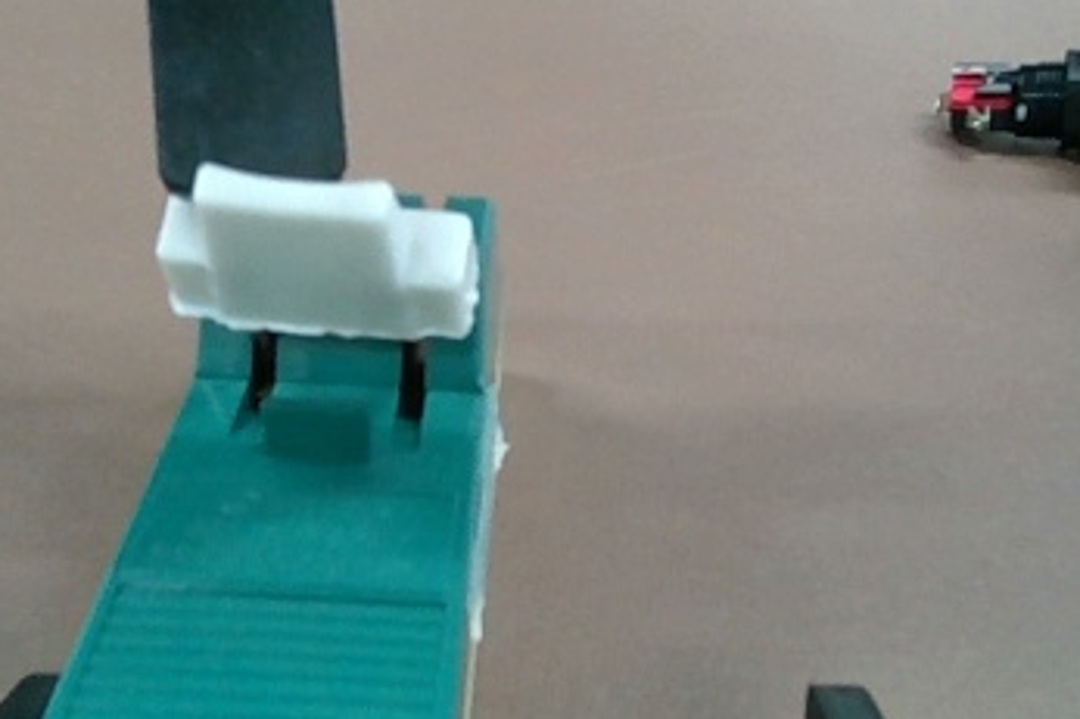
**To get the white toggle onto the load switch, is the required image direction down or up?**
Down

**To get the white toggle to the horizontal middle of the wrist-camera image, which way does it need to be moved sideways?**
Right

